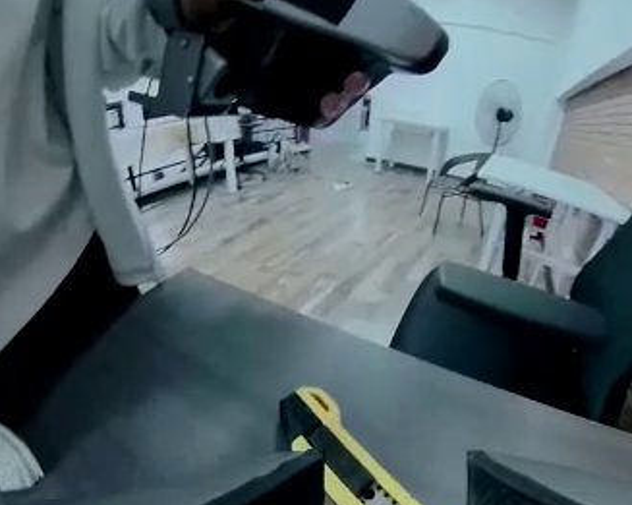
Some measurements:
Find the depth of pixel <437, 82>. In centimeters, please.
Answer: 332.4
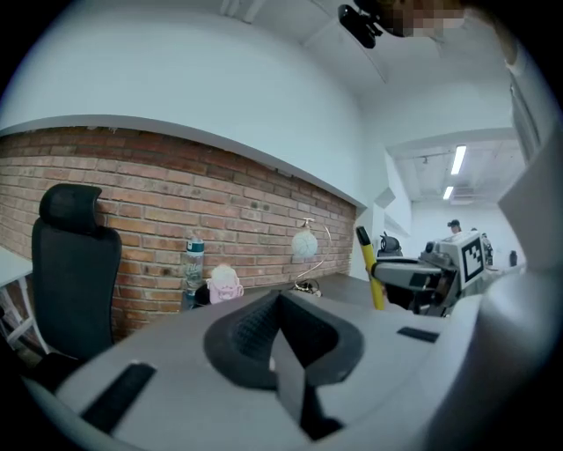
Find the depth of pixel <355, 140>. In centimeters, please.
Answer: 111.0
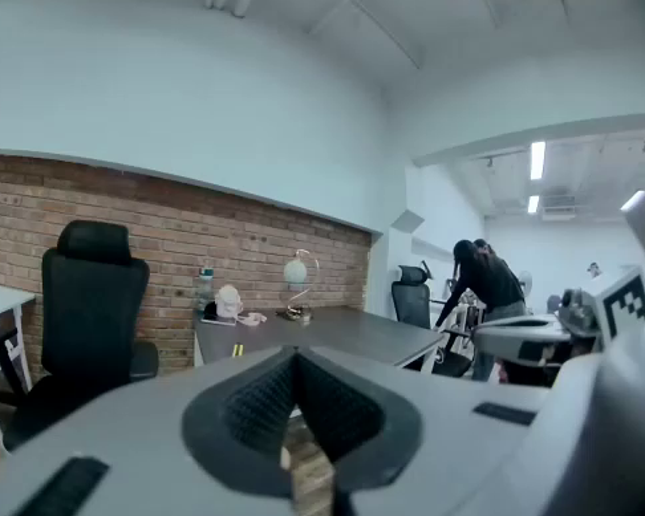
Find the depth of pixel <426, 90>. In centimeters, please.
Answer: 159.9
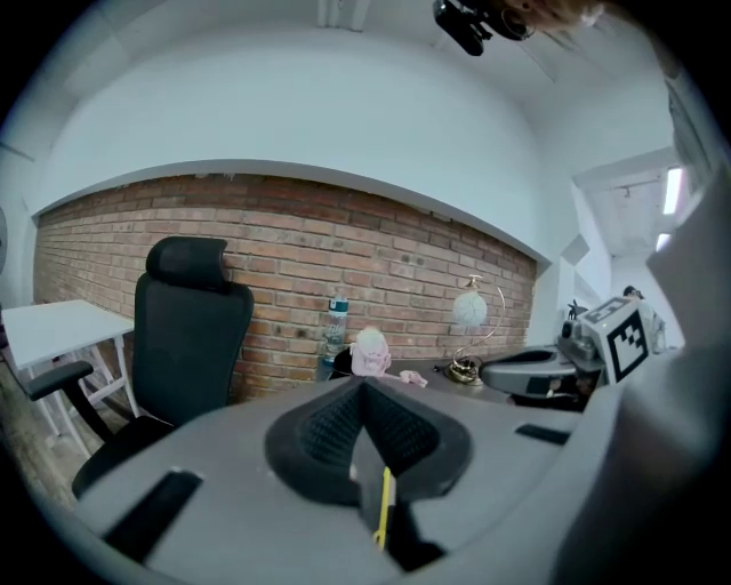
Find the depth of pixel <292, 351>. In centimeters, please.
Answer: 62.4
